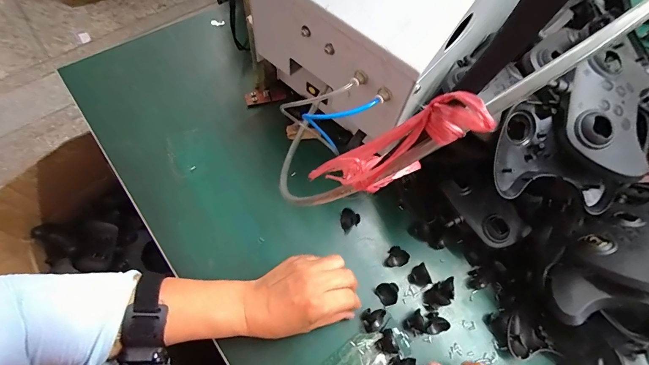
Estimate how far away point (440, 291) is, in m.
0.395
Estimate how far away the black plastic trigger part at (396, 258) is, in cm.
42.3
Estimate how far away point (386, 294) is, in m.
0.393
